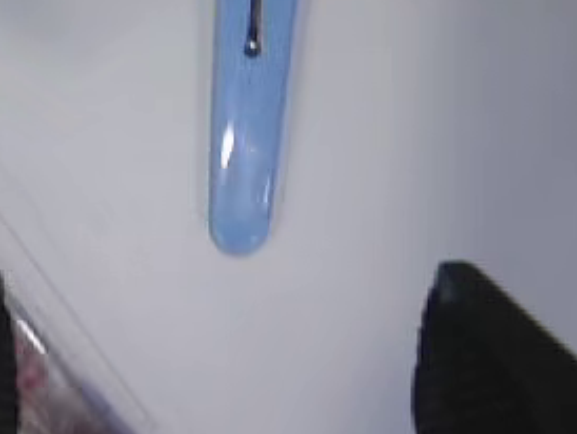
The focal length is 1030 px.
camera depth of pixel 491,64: 233 mm
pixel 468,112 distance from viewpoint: 237 mm
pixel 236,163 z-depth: 235 mm
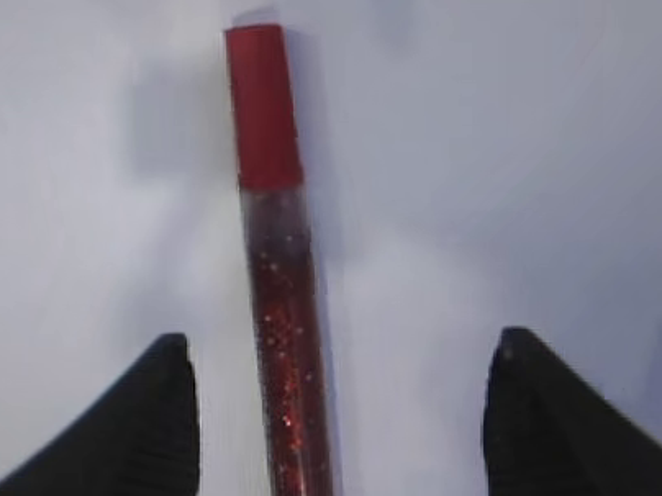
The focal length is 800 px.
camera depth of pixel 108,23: 161 mm
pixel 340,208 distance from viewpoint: 174 mm
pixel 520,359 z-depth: 107 mm
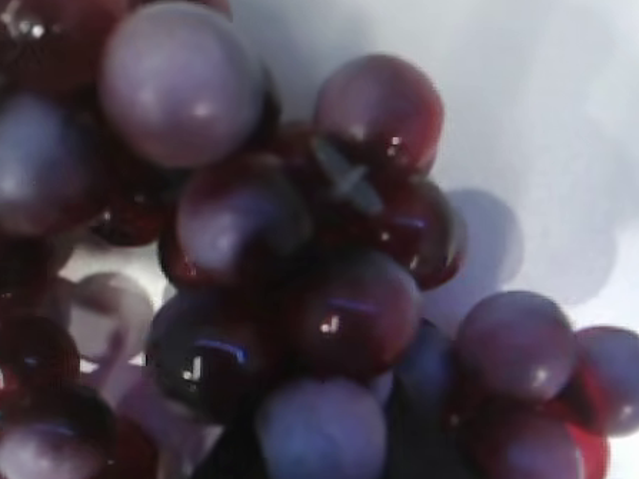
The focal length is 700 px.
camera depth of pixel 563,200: 137 mm
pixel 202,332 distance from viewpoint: 93 mm
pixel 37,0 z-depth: 90 mm
